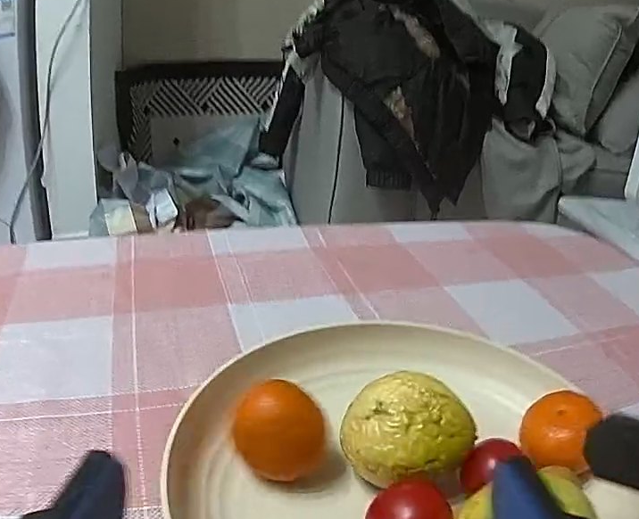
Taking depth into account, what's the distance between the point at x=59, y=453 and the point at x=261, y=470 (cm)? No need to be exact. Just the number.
10
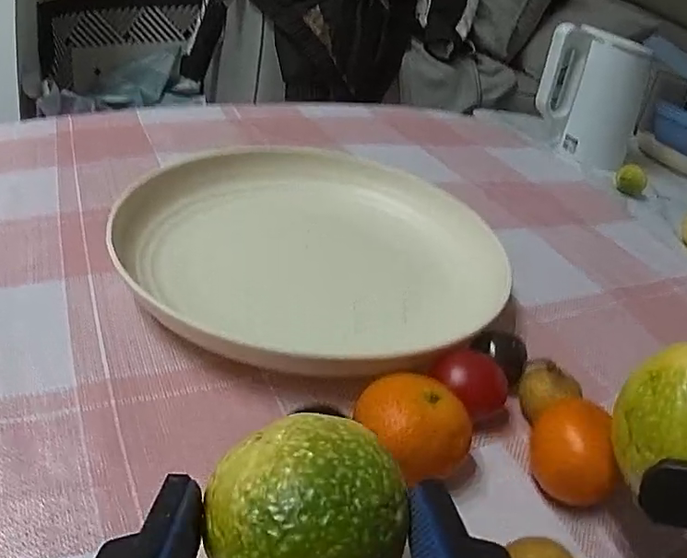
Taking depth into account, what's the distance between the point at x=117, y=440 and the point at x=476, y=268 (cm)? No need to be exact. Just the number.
20
